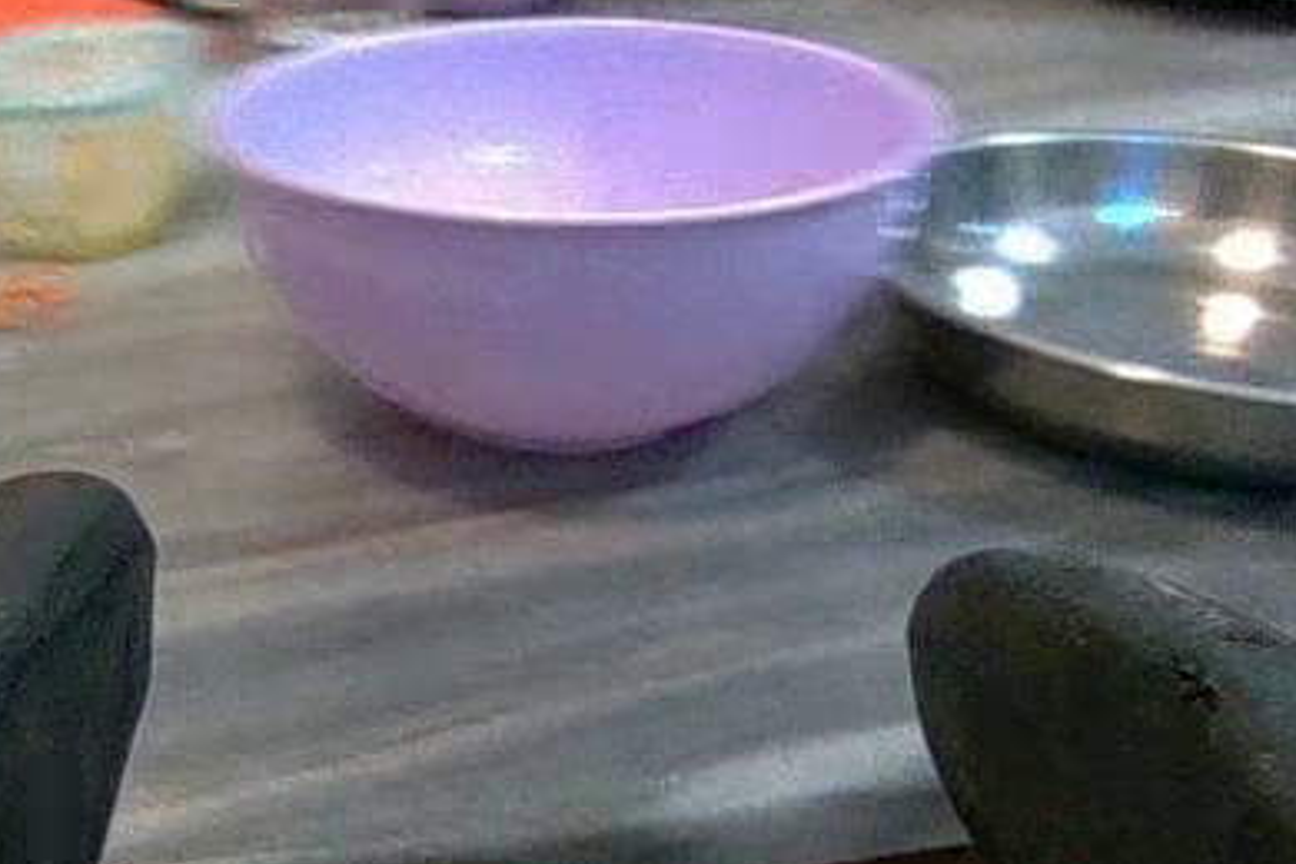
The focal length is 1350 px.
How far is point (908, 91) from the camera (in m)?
0.272
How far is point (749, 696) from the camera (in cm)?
21.2
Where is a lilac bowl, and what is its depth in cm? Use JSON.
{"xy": [573, 237], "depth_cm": 21.1}
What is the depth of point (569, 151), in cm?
32.5
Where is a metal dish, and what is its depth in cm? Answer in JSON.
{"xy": [1188, 304], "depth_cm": 31.5}
